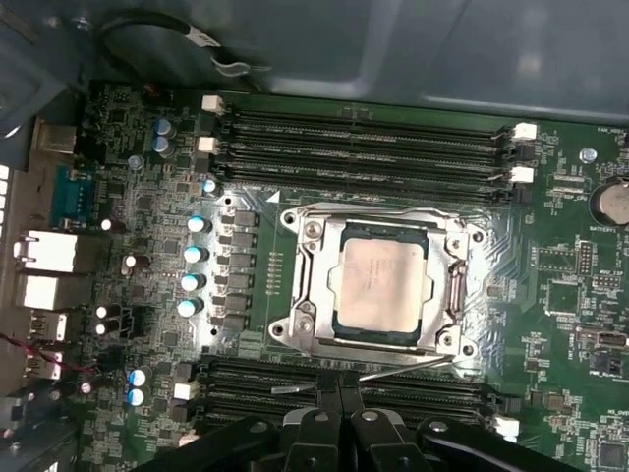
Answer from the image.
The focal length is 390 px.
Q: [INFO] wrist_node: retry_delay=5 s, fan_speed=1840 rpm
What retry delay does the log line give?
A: The log line gives a retry delay of 5 s.
Q: How far does the socket located at (378, 285) lie from the point of view of this shot? (in m)
A: 0.186
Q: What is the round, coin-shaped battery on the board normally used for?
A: Keeping the clock and settings powered.
Q: Figure out whether the spot at pixel (428, 399) or the spot at pixel (373, 443) is nearer the camera.
A: spot at pixel (373, 443)
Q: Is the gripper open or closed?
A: It looks closed.
Q: How far away does the metal cover located at (306, 285) sit from the point where this was shot? (in m)
A: 0.190
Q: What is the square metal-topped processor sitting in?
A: The processor is sitting in a metal-framed socket on the green circuit board.
Q: How far is the spot at pixel (568, 168) from me, looking through this camera? (in m)
A: 0.194
